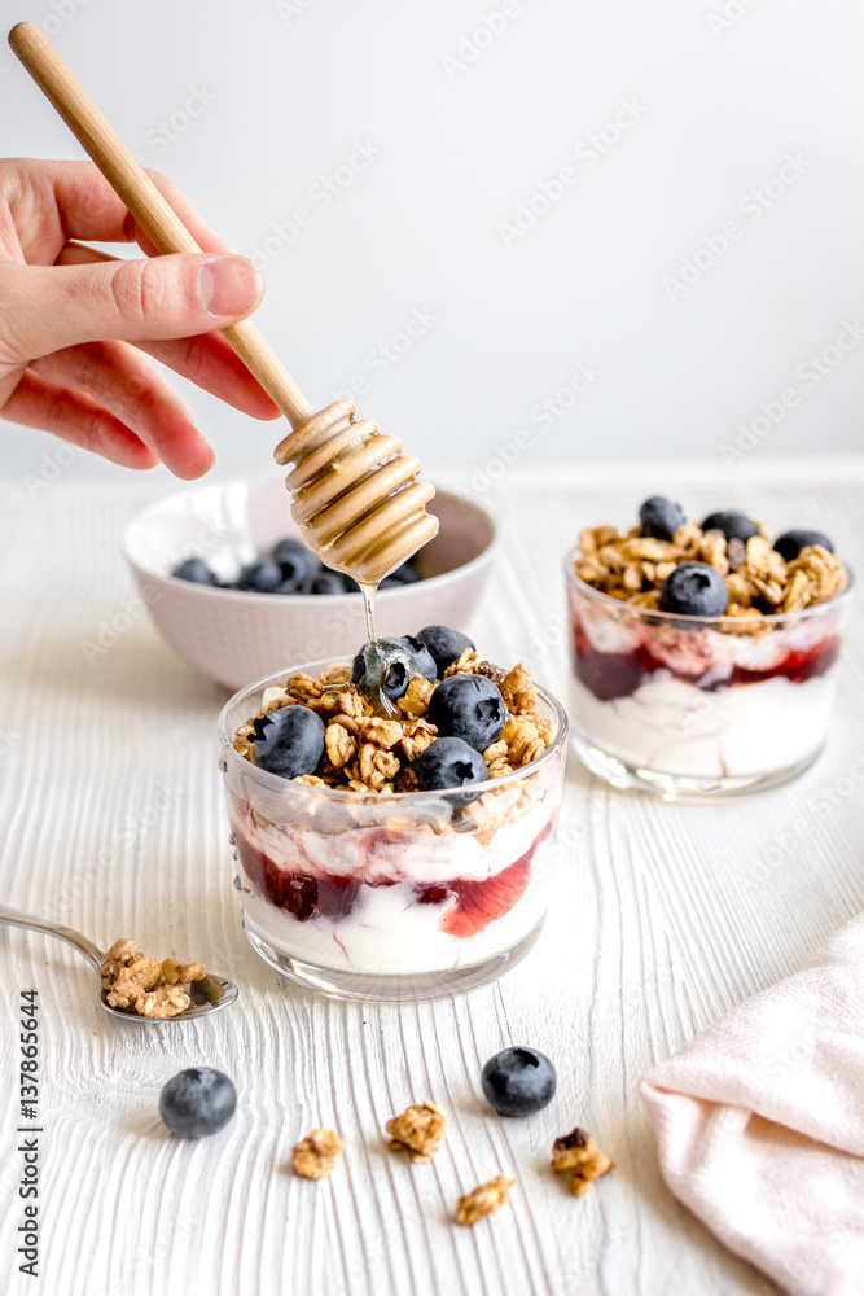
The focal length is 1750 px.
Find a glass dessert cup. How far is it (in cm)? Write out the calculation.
Pixel: (390, 871)
Edge pixels: (235, 858), (551, 881)
Span in the image = √((551 - 235)² + (881 - 858)²) = 317 px
True span ≈ 7.2 cm
Distance = focal length × true span / span in the image = 1750 × 7.2 / 317 = 39.7 cm
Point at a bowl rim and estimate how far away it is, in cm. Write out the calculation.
Pixel: (297, 596)
Edge pixels: (121, 550), (494, 555)
Span in the image = √((494 - 121)² + (555 - 550)²) = 373 px
True span ≈ 11.3 cm
Distance = focal length × true span / span in the image = 1750 × 11.3 / 373 = 53.0 cm
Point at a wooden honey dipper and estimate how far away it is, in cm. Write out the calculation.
Pixel: (324, 442)
Edge pixels: (17, 26), (402, 563)
Span in the image = √((402 - 17)² + (563 - 26)²) = 661 px
True span ≈ 15.3 cm
Distance = focal length × true span / span in the image = 1750 × 15.3 / 661 = 40.5 cm
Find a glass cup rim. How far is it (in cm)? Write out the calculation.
Pixel: (372, 795)
Edge pixels: (219, 740), (548, 761)
Span in the image = √((548 - 219)² + (761 - 740)²) = 330 px
True span ≈ 7.4 cm
Distance = focal length × true span / span in the image = 1750 × 7.4 / 330 = 39.2 cm
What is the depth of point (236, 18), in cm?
73.0
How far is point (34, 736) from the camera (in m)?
0.546
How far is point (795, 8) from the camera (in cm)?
74.3
